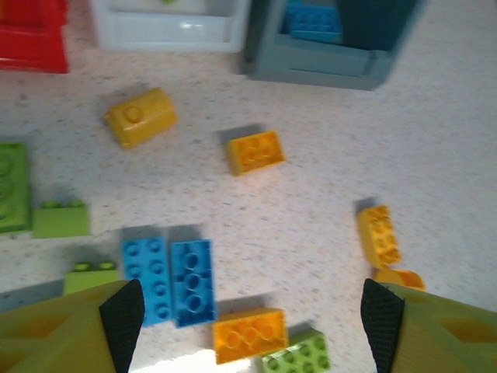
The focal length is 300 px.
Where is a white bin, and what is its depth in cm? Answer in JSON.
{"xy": [167, 29], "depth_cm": 23.8}
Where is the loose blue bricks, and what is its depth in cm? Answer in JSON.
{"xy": [192, 282], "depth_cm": 23.7}
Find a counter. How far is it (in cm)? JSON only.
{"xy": [435, 155], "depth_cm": 40.1}
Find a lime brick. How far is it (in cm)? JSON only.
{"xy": [297, 357], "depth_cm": 25.9}
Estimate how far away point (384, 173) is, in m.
0.359
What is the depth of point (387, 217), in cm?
32.4
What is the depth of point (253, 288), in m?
0.275
